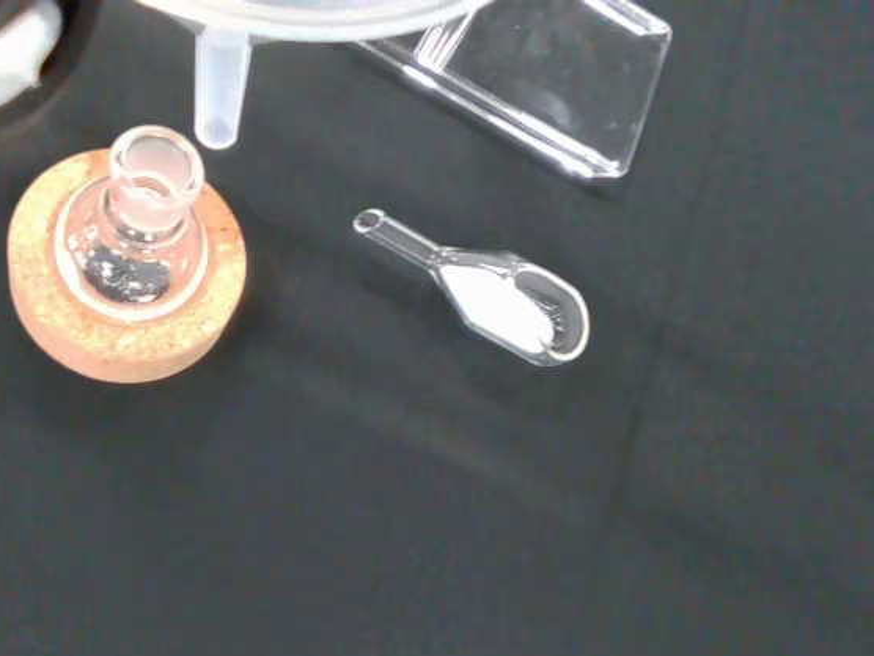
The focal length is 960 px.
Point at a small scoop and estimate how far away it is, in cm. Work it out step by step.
Location: (491, 299)
Edge pixels: (357, 217), (586, 343)
Span in the image = √((586 − 357)² + (343 − 217)²) = 261 px
Actual span ≈ 10.8 cm
Depth = focal length × actual span / span in the image = 960 × 10.8 / 261 = 39.7 cm
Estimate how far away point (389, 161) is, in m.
0.411
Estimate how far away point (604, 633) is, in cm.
38.4
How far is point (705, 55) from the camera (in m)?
0.490
